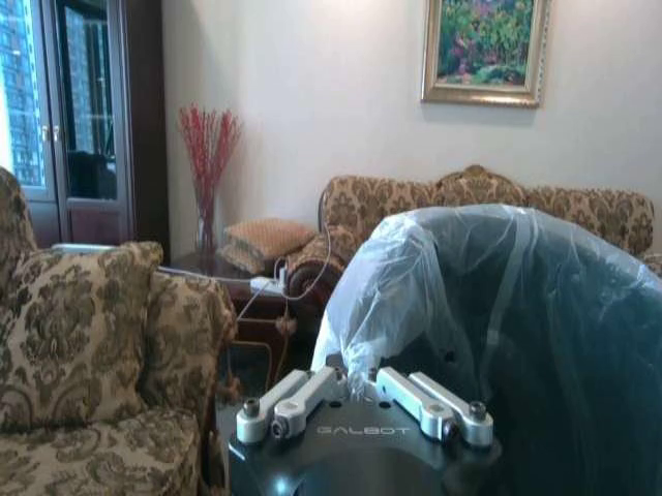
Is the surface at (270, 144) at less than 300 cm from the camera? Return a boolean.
True
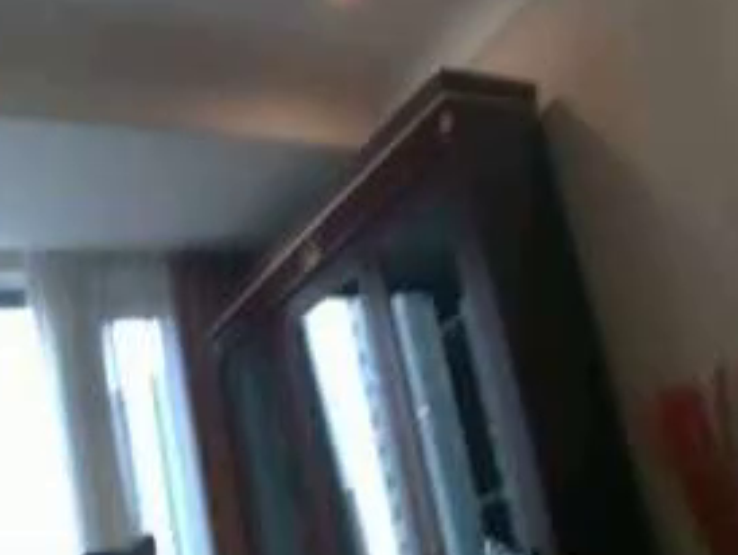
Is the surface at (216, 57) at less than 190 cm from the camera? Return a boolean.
False
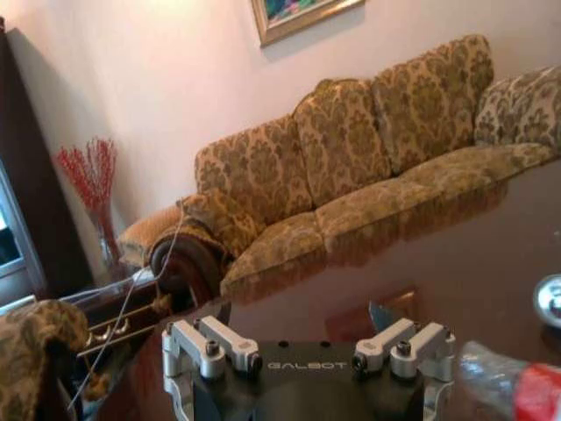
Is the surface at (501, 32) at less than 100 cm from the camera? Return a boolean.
False
